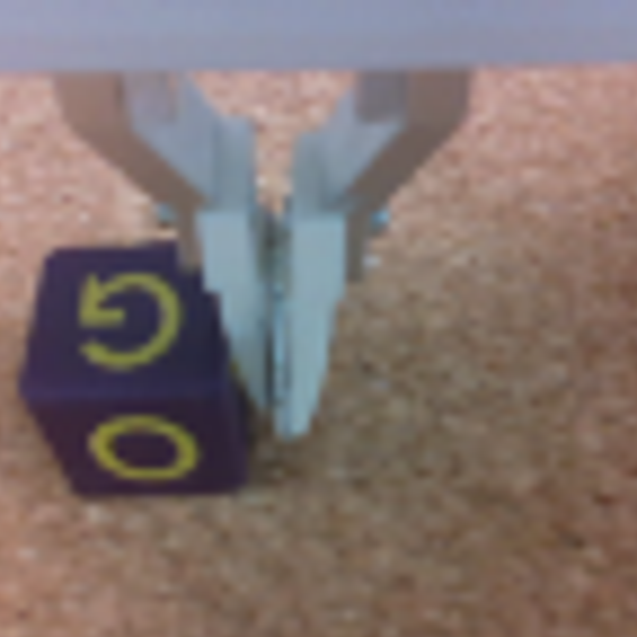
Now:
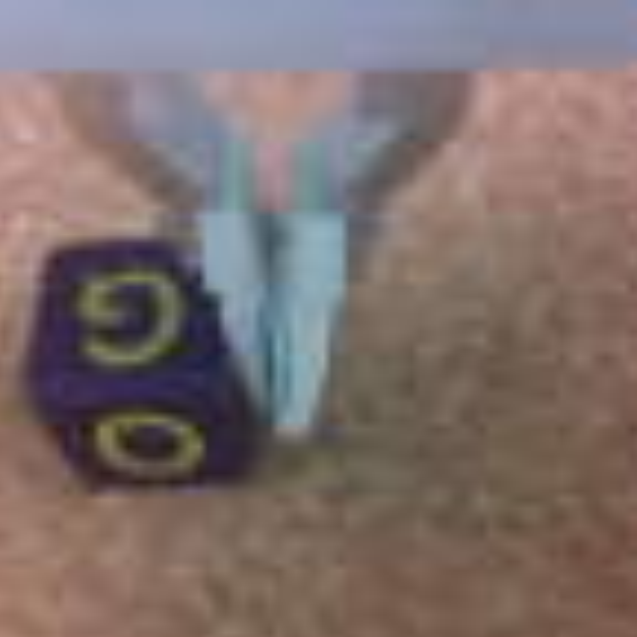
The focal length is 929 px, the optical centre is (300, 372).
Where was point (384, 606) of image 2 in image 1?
out of view
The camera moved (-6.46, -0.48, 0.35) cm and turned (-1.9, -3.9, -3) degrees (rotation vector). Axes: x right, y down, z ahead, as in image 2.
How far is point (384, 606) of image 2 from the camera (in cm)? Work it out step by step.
Match in image 1: out of view, so can't triangulate
Depth ~ 17.1 cm
